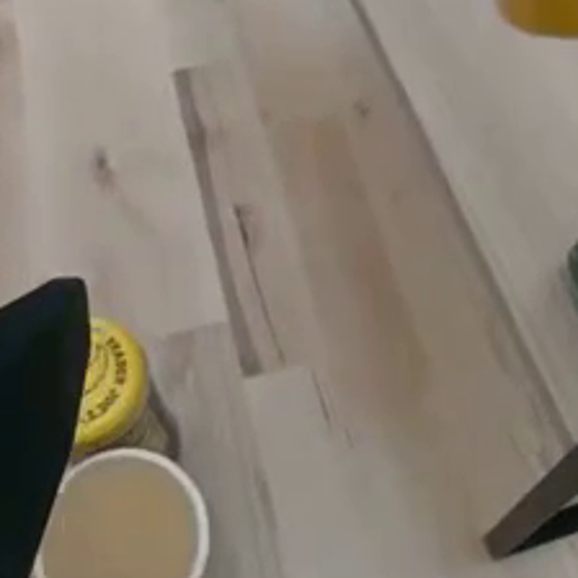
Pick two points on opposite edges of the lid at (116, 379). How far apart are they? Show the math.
Physical span ≈ 4.1 cm
Endpoints: (107, 445), (123, 330)
Apparent span = √((123 - 107)² + (445 - 330)²) = 116 px
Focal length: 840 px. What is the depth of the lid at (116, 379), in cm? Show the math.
Depth = focal length · physical span / apparent span = 840 · 4.1 / 116 = 29.7 cm
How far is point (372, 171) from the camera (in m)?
0.469
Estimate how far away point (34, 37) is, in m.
0.529
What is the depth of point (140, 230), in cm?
45.5
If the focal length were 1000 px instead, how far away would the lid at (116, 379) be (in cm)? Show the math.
Depth = focal length · physical span / apparent span = 1000 · 4.1 / 116 = 35.3 cm
